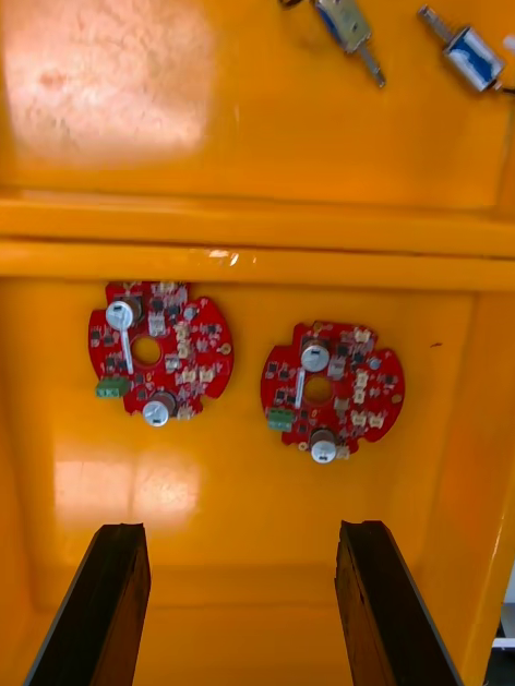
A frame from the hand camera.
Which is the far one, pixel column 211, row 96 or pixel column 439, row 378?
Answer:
pixel column 439, row 378
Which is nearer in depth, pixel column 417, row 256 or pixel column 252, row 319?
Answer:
pixel column 417, row 256
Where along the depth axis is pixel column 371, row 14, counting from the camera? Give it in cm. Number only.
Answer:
22.0
